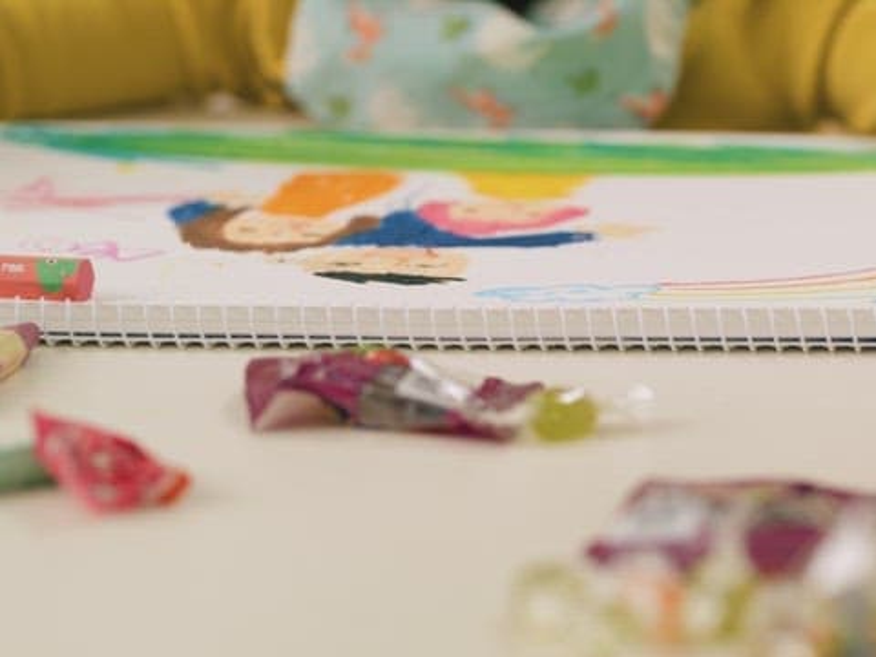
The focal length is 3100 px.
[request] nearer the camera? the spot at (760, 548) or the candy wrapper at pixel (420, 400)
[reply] spot at (760, 548)
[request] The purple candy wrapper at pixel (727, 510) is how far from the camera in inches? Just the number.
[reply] 27.0
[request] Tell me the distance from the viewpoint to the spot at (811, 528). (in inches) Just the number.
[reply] 26.7
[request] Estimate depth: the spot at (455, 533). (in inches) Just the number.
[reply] 28.2
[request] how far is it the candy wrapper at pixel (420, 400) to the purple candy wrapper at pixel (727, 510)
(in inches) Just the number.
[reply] 4.8
